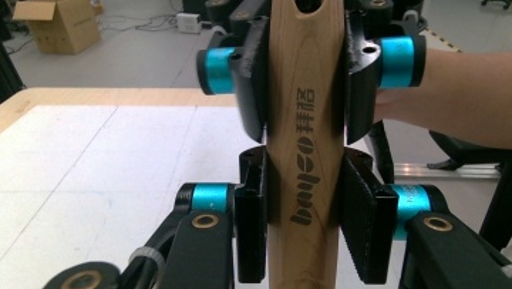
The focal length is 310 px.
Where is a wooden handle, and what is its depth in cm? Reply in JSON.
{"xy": [305, 141], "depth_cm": 8.3}
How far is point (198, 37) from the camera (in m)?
2.910
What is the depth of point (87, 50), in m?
2.543
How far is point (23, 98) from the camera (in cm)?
52.5
